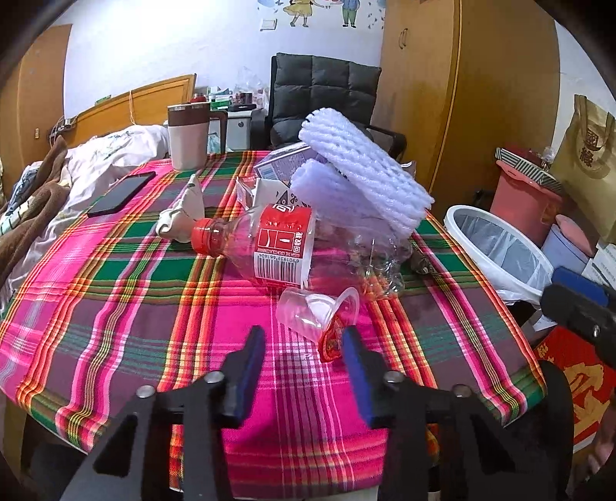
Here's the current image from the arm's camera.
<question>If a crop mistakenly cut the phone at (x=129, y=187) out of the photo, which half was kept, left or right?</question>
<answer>right</answer>
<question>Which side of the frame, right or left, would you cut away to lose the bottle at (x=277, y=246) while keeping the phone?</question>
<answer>right</answer>
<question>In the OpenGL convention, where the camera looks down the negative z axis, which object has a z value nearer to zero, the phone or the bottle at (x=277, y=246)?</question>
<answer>the bottle</answer>
